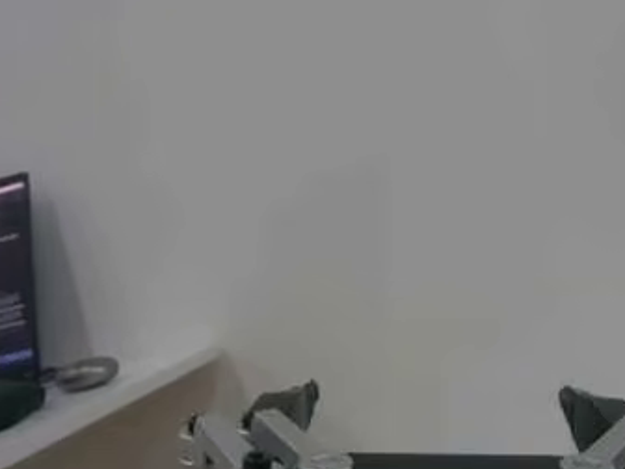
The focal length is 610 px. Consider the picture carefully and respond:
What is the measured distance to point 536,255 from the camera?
24.82 inches

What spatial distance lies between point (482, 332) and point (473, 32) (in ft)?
1.071

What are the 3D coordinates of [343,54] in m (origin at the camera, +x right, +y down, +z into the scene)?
(0.037, -0.201, 0.696)

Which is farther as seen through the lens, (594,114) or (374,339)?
(374,339)

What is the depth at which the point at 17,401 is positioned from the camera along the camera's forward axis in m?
0.533

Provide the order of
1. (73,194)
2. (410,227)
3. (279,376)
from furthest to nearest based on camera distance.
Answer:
(73,194), (279,376), (410,227)

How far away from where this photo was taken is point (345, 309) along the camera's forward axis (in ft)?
2.322

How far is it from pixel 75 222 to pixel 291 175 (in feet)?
0.957

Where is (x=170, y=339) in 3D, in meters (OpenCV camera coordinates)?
(-0.169, 0.129, 0.787)

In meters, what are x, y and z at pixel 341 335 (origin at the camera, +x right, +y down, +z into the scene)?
(0.036, 0.117, 0.711)

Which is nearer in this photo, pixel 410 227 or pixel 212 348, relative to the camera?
pixel 410 227

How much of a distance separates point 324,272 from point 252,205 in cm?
11.7

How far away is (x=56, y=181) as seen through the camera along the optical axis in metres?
0.830

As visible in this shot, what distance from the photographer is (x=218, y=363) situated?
76.5 cm

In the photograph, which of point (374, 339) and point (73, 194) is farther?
point (73, 194)

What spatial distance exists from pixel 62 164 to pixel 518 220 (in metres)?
0.566

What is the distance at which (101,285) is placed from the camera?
2.673ft

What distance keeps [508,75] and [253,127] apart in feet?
0.974

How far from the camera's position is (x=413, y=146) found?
67.2cm

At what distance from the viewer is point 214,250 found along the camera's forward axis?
76.0 centimetres

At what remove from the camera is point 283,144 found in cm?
72.5

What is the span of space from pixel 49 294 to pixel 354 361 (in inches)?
16.02

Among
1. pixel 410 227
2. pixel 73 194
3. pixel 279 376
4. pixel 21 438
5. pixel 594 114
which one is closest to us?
pixel 21 438
